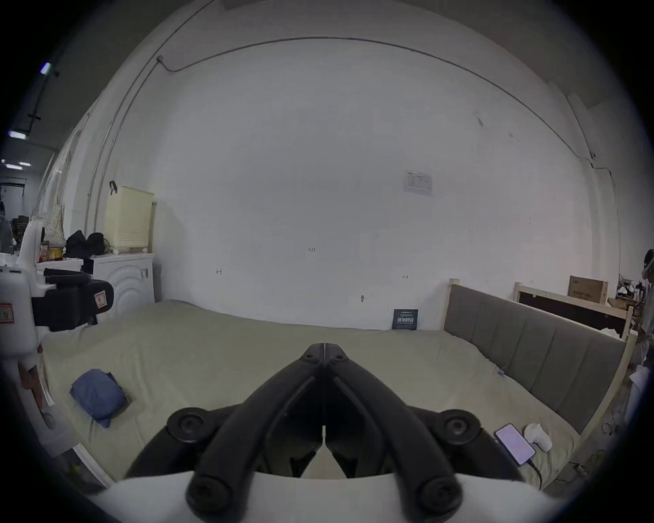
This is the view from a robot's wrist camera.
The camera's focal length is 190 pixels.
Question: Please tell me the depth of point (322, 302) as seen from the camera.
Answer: The depth is 1.183 m.

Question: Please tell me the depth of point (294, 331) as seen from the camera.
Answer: The depth is 1.028 m.

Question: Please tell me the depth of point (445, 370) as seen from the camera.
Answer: The depth is 0.610 m.

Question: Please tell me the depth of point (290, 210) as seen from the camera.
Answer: The depth is 1.168 m.

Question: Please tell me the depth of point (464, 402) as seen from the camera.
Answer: The depth is 0.407 m.

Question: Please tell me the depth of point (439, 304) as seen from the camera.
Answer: The depth is 1.160 m.

